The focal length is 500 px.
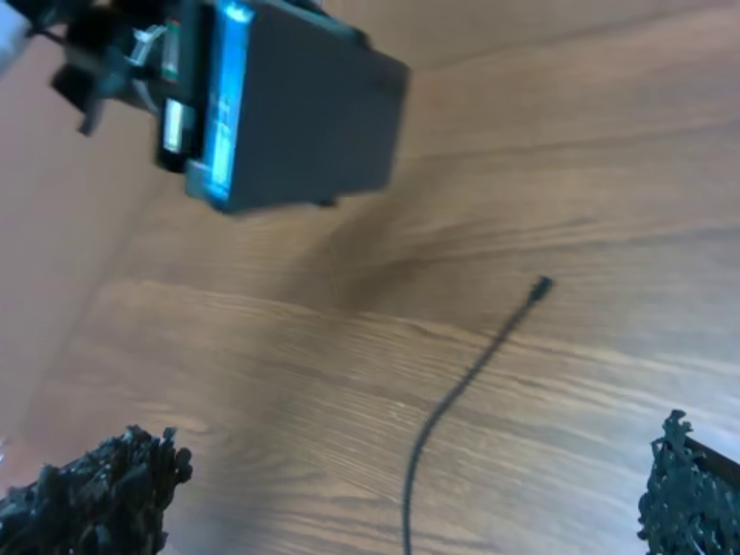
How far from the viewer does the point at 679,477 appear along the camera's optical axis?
0.270 feet

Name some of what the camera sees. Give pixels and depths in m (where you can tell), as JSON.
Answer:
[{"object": "cable", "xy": [458, 387]}, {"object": "phone", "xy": [289, 108], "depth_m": 0.203}]

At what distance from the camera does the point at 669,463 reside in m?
0.09

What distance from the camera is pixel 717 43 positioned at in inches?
17.71

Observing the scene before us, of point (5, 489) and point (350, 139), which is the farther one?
point (5, 489)

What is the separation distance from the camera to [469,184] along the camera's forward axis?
547mm

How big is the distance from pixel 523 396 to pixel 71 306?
2.748 ft

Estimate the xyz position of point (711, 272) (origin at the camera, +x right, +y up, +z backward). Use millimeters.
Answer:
(262, 4, -360)

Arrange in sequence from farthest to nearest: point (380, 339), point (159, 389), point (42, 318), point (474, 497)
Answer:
point (42, 318) > point (159, 389) > point (380, 339) > point (474, 497)

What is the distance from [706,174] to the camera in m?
0.40

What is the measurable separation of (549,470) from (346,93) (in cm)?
30.2

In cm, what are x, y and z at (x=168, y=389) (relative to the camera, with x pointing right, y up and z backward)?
(-26.3, -14.7, -68.4)

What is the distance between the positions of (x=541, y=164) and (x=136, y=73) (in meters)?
0.37

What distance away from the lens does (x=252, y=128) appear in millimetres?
188

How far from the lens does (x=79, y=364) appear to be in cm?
86.0

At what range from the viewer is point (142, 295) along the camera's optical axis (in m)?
0.85

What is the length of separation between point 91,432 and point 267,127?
70.7cm

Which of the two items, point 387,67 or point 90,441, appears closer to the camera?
point 387,67
